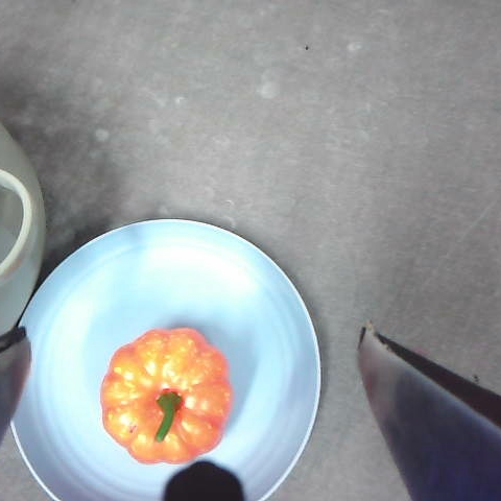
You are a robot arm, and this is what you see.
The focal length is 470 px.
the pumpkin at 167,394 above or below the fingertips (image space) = below
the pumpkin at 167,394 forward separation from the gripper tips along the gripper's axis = 0.101 m
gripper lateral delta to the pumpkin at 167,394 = left by 0.016 m
